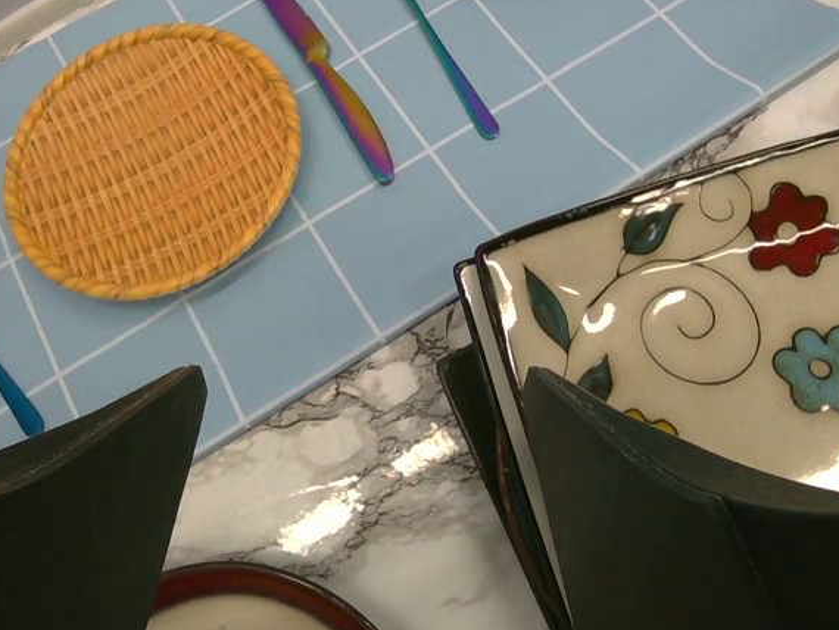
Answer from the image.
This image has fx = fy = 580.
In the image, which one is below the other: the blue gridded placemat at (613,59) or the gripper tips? the gripper tips
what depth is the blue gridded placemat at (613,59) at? ~33.8 cm
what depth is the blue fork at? ~31.5 cm
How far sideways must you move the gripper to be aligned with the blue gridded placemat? right by 14.0 cm
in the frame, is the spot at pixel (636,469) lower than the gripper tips yes
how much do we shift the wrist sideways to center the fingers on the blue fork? left by 19.2 cm
